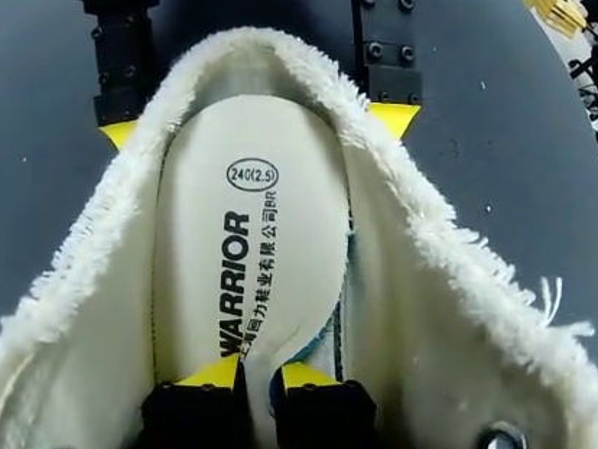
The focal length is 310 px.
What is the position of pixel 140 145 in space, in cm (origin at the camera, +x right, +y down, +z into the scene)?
(-4.3, -2.3, 7.5)

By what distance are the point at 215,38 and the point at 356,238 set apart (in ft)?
0.271

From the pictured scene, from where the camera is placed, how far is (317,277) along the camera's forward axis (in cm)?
10.0

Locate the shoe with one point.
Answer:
(445, 314)

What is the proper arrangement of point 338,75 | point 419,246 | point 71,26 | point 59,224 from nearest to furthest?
1. point 419,246
2. point 338,75
3. point 59,224
4. point 71,26

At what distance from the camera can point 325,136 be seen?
0.346 ft

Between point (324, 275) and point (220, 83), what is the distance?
0.248 feet

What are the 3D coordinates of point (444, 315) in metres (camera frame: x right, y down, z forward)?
(0.030, 0.017, 0.055)

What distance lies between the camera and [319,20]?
0.144 m

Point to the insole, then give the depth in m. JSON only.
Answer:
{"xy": [250, 227], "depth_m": 0.102}

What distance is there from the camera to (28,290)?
10.7 centimetres

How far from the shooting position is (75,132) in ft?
0.405

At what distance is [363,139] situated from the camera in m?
0.080

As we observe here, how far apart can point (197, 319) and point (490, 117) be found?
0.179m

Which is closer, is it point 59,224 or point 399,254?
point 399,254

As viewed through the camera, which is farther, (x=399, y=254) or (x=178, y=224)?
(x=178, y=224)

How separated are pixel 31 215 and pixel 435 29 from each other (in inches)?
10.19

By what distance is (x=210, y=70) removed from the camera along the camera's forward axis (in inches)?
3.50

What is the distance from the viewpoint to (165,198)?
0.100m
